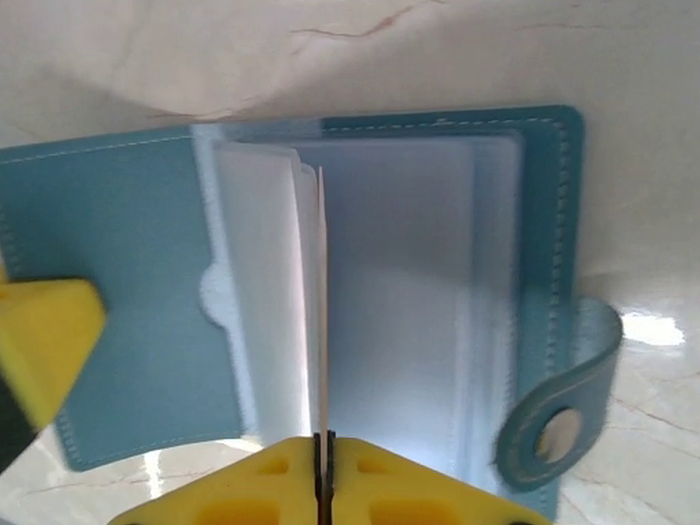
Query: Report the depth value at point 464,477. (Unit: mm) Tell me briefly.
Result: Depth: 154 millimetres.
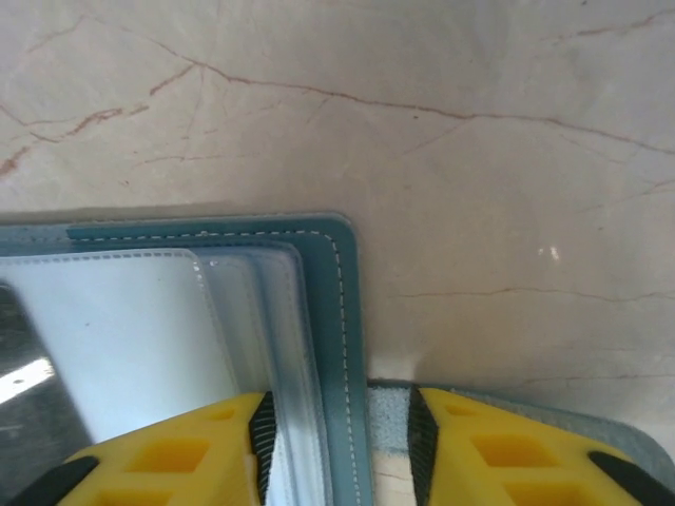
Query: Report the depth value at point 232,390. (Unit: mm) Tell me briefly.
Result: Depth: 96 millimetres.
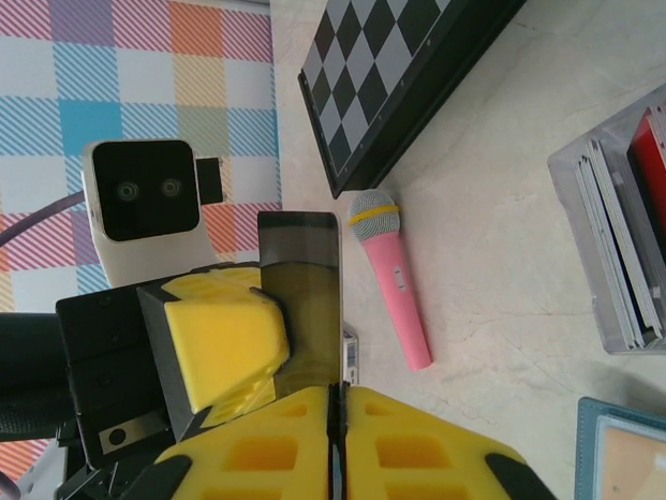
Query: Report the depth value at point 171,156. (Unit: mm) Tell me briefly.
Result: Depth: 183 millimetres.
